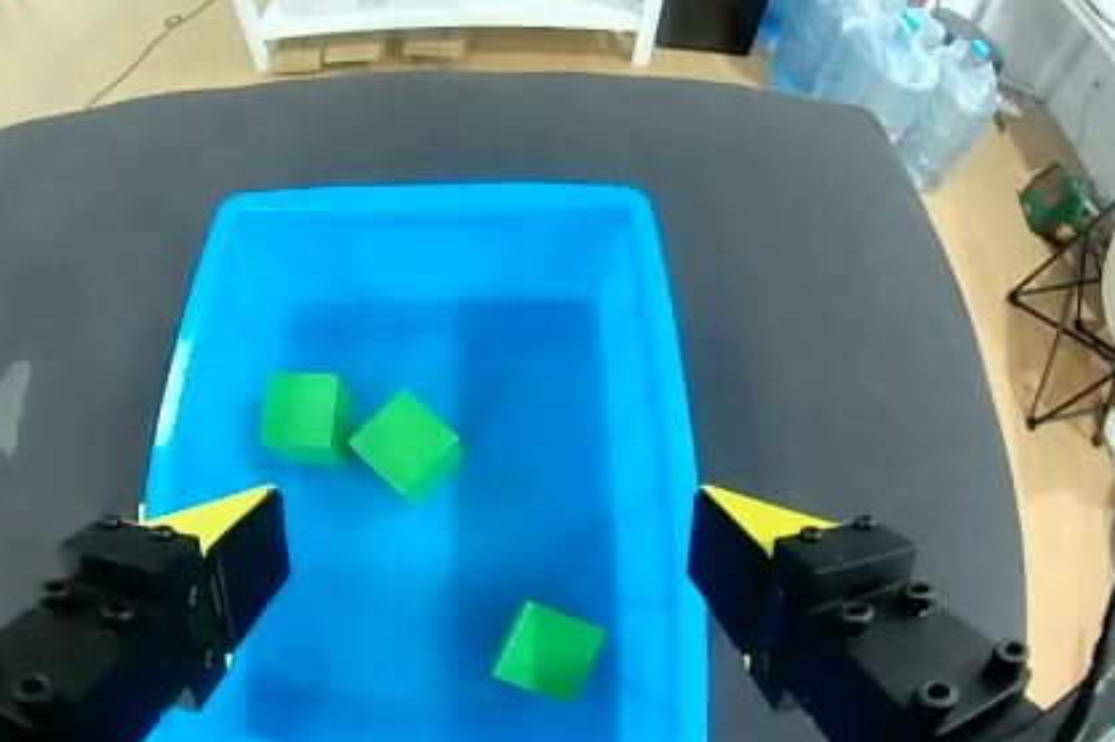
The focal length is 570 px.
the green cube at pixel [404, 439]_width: 3.3 cm
